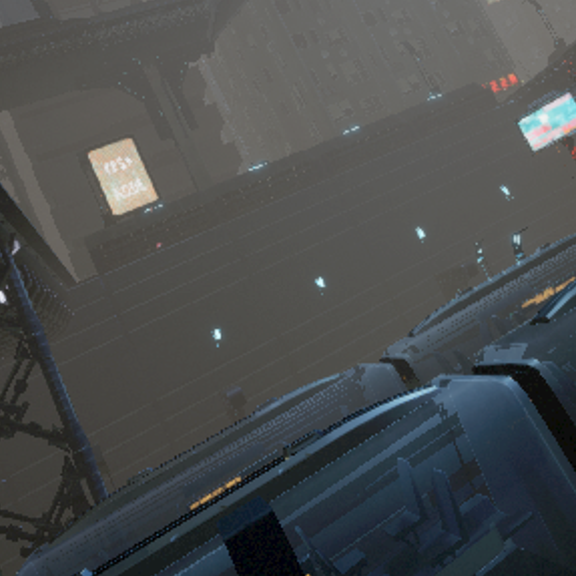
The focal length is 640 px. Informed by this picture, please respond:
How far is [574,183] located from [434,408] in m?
27.1

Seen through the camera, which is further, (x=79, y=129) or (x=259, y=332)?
(x=79, y=129)

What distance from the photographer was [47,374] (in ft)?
56.9

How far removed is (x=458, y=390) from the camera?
30.9 ft

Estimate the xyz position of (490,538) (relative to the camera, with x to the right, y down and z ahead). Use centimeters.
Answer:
(226, 267, 746)

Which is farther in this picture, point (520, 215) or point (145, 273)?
point (520, 215)

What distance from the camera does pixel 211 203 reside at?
1275 inches

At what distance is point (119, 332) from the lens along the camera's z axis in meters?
30.6

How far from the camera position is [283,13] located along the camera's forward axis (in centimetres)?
4470

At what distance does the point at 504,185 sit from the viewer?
35.2 m

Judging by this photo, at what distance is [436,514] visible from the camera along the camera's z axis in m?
14.0

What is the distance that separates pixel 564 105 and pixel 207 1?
826 inches

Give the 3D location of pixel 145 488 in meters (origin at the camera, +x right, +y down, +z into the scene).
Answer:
(-2.65, 3.74, 14.12)

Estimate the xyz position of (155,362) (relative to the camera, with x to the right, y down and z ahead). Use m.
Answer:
(-5.66, 2.98, 30.92)

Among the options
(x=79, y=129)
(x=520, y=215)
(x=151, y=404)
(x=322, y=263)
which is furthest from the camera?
(x=79, y=129)

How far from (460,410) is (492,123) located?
2980 centimetres

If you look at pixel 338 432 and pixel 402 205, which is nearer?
pixel 338 432

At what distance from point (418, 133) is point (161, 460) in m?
20.6

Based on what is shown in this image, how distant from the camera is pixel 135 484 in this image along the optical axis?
14.2 meters

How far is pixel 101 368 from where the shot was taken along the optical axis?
30.5m

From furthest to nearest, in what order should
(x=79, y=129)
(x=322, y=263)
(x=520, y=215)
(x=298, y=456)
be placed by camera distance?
(x=79, y=129) > (x=520, y=215) > (x=322, y=263) > (x=298, y=456)

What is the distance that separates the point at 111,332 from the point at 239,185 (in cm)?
900

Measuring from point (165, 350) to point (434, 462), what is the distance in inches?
732
